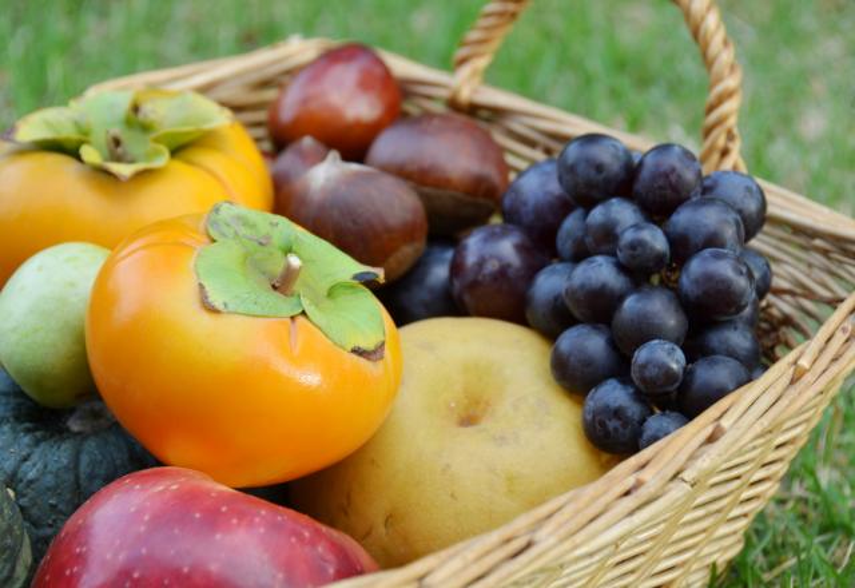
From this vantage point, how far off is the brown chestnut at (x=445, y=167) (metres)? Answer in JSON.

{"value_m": 0.571}

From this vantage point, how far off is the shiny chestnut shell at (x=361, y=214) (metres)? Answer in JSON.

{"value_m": 0.532}

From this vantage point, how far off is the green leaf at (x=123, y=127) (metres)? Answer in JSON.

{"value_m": 0.535}

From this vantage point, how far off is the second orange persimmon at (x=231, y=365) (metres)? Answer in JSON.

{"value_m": 0.438}

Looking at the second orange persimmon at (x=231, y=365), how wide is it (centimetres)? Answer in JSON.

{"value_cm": 7.8}

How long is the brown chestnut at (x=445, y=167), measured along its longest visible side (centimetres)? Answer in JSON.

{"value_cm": 4.4}

